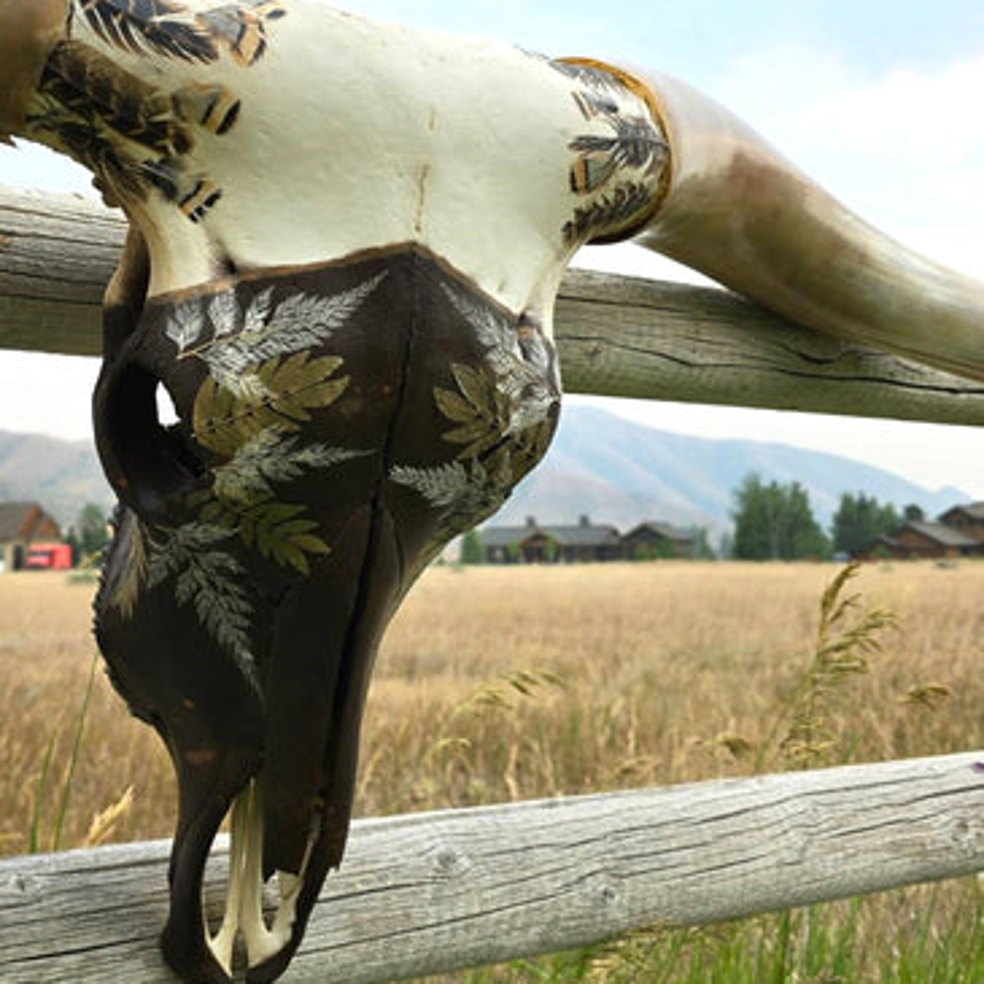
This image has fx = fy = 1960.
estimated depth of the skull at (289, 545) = 978 millimetres
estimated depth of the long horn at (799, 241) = 1293 millimetres
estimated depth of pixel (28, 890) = 1208 millimetres
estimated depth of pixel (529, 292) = 1004 millimetres
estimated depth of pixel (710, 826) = 1571 millimetres
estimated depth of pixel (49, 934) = 1207 millimetres
